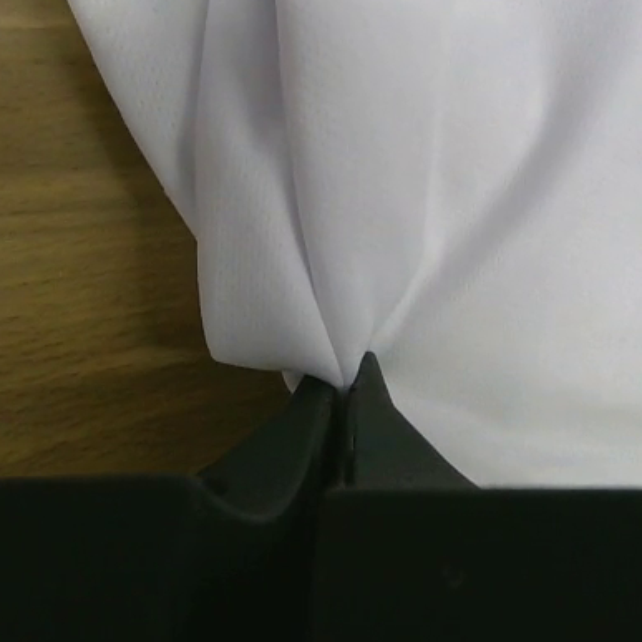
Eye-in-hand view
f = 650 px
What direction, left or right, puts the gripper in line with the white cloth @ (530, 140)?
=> right
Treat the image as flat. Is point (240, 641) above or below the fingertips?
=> below
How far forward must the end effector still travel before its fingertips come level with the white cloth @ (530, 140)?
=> 4.1 cm
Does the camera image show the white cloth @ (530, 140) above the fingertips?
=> yes
